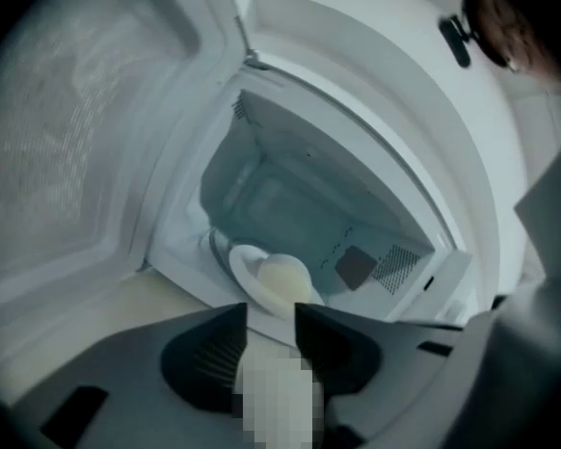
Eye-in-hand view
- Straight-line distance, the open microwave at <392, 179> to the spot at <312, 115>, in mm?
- Roughly 98 mm.
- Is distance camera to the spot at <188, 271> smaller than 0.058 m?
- no
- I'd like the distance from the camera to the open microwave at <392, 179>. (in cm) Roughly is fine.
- I'd say 12 cm.
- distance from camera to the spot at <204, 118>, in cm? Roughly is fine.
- Somewhere near 9 cm.
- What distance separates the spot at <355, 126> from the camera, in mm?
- Approximately 112 mm.
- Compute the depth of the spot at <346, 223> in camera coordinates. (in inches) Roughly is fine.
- It's 15 in away.
